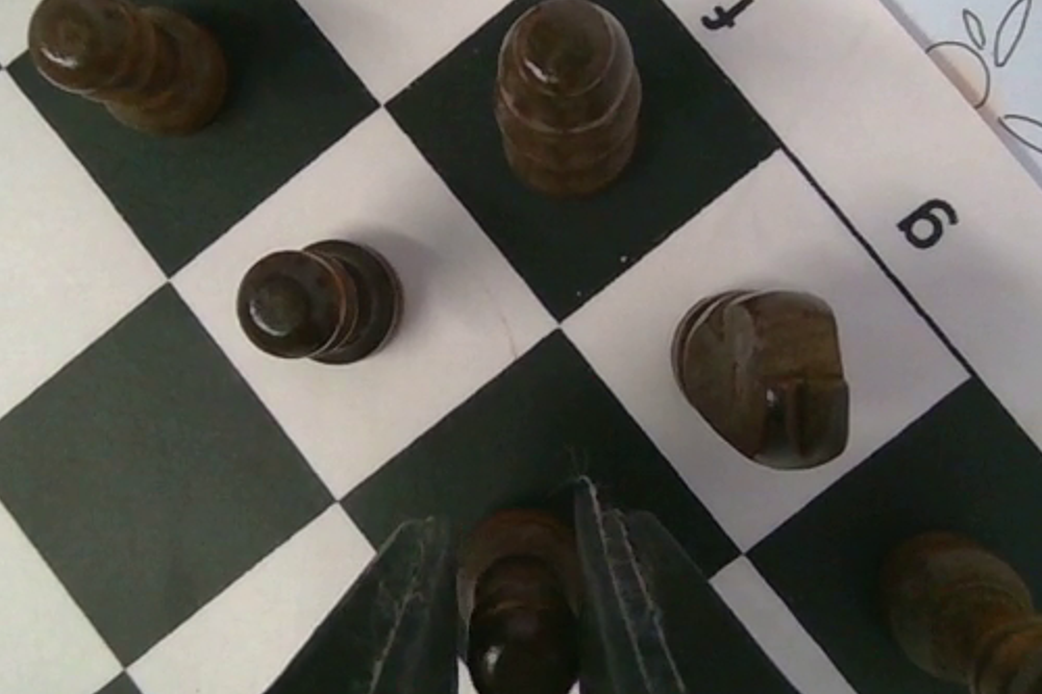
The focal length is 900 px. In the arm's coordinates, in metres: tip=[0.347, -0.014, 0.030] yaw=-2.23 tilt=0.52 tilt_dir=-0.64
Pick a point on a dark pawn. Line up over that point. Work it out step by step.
Dark pawn: pixel (522, 617)
Spot straight below the gripper: (534, 567)
Error right in the image ≈ -0.001 m
Error up in the image ≈ -0.003 m
Image right, in the arm's axes = (cos(yaw), sin(yaw)) = (cos(-2.23), sin(-2.23)) = (-0.612, -0.790)
Image up, in the arm's axes = (-sin(yaw), cos(yaw)) = (0.790, -0.612)
Move = error right * image right + error up * image up = -0.001 * (-0.612, -0.790) + (-0.003) * (0.790, -0.612) = (-0.002, 0.003) m
Goal = tip + move = (0.347, -0.014) + (-0.002, 0.003) = (0.345, -0.011) m
Distance to move = sqrt((-0.002)^2 + 0.003^2) = 0.004 m
Already lined up (within 0.02 m)? 0.004 < 0.02, so yes
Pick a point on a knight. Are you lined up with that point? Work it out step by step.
Knight: pixel (761, 374)
Spot straight below the gripper: (534, 567)
Error right in the image ≈ 0.020 m
Error up in the image ≈ 0.021 m
Image right, in the arm's axes = (cos(yaw), sin(yaw)) = (cos(-2.23), sin(-2.23)) = (-0.612, -0.790)
Image up, in the arm's axes = (-sin(yaw), cos(yaw)) = (0.790, -0.612)
Move = error right * image right + error up * image up = 0.020 * (-0.612, -0.790) + 0.021 * (0.790, -0.612) = (0.004, -0.029) m
Goal = tip + move = (0.347, -0.014) + (0.004, -0.029) = (0.351, -0.043) m
Distance to move = sqrt(0.004^2 + (-0.029)^2) = 0.029 m
Lined up (within 0.02 m)? 0.029 >= 0.02, so no
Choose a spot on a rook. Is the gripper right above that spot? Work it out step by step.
Rook: pixel (1015, 649)
Spot straight below the gripper: (534, 567)
Error right in the image ≈ 0.046 m
Error up in the image ≈ -0.005 m
Image right, in the arm's axes = (cos(yaw), sin(yaw)) = (cos(-2.23), sin(-2.23)) = (-0.612, -0.790)
Image up, in the arm's axes = (-sin(yaw), cos(yaw)) = (0.790, -0.612)
Move = error right * image right + error up * image up = 0.046 * (-0.612, -0.790) + (-0.005) * (0.790, -0.612) = (-0.032, -0.033) m
Goal = tip + move = (0.347, -0.014) + (-0.032, -0.033) = (0.315, -0.047) m
Distance to move = sqrt((-0.032)^2 + (-0.033)^2) = 0.046 m
Lined up (within 0.02 m)? 0.046 >= 0.02, so no
